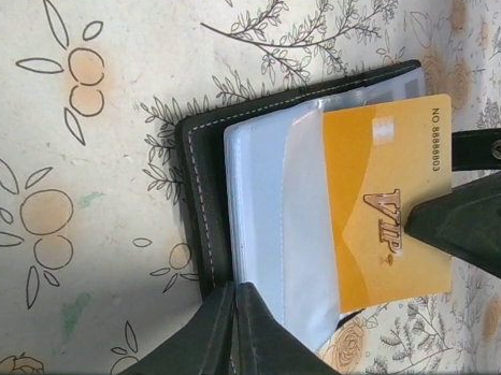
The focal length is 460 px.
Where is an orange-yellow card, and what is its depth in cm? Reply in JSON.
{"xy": [386, 139], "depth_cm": 18.0}
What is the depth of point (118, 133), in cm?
12.1
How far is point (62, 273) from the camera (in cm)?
11.5
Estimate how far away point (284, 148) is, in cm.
15.4
